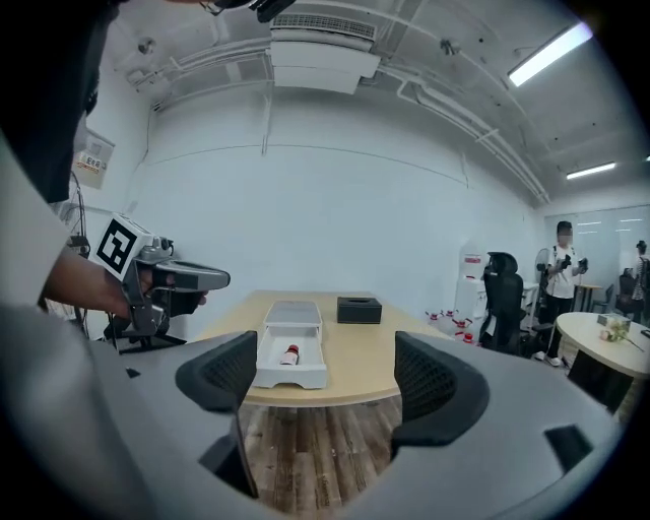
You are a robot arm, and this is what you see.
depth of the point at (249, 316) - 0.689 m
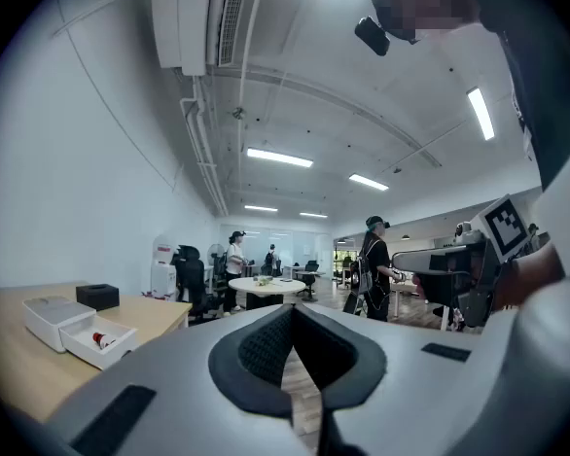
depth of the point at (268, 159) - 3.743 m
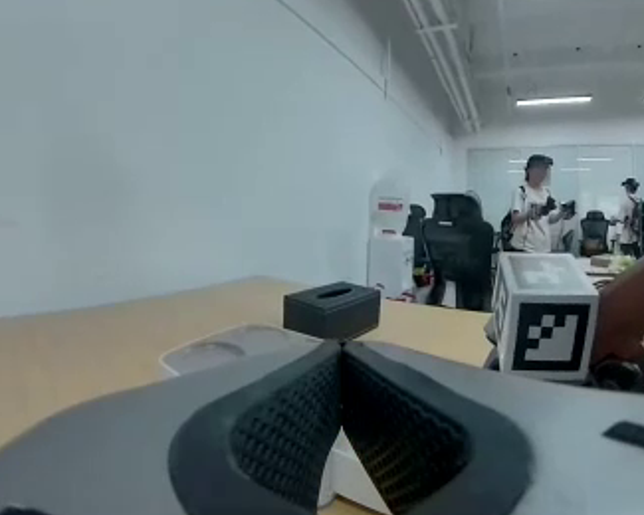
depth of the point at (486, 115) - 4.631 m
